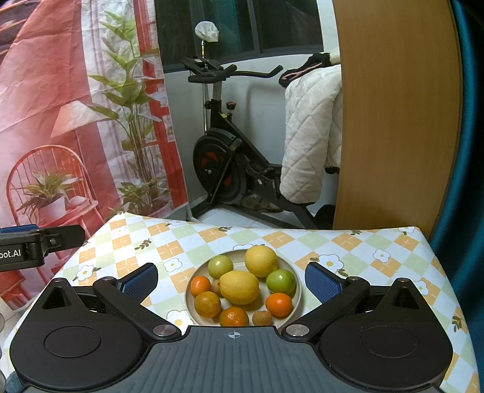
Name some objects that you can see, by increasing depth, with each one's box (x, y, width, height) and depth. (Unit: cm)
- orange fruit: [219, 307, 30, 20]; 30.1 cm
- small brown fruit: [252, 311, 21, 15]; 30.9 cm
- orange fruit: [265, 293, 28, 24]; 31.5 cm
- orange fruit: [194, 291, 27, 27]; 32.7 cm
- yellow lemon: [219, 270, 41, 35]; 33.4 cm
- green fruit: [266, 269, 30, 25]; 34.3 cm
- orange fruit: [190, 276, 21, 21]; 36.8 cm
- small brown fruit: [211, 280, 10, 16]; 37.2 cm
- yellow lemon: [244, 245, 34, 33]; 38.1 cm
- green fruit: [208, 255, 26, 24]; 39.1 cm
- round plate: [185, 249, 116, 81]; 43.9 cm
- white quilted jacket: [280, 65, 62, 139]; 63.6 cm
- black exercise bike: [181, 57, 153, 172]; 129.6 cm

